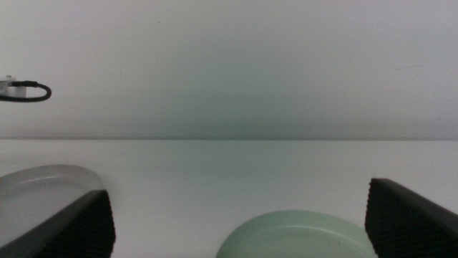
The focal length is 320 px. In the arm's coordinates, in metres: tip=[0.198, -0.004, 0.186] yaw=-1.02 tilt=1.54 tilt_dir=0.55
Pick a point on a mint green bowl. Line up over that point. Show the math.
Mint green bowl: at (285, 233)
Where the gripper would land: below the image
Error right in the image ≈ 0.064 m
Error up in the image ≈ 0.224 m
Image right, in the arm's axes = (cos(yaw), sin(yaw)) = (cos(-1.02), sin(-1.02)) = (0.523, -0.852)
Image up, in the arm's axes = (-sin(yaw), cos(yaw)) = (0.852, 0.523)
Move = error right * image right + error up * image up = 0.064 * (0.523, -0.852) + 0.224 * (0.852, 0.523) = (0.224, 0.063) m
Goal = tip + move = (0.198, -0.004) + (0.224, 0.063) = (0.422, 0.059) m
Length of the move = sqrt(0.224^2 + 0.063^2) = 0.233 m
Lined up before the move (within 0.02 m)? 0.233 >= 0.02, so no
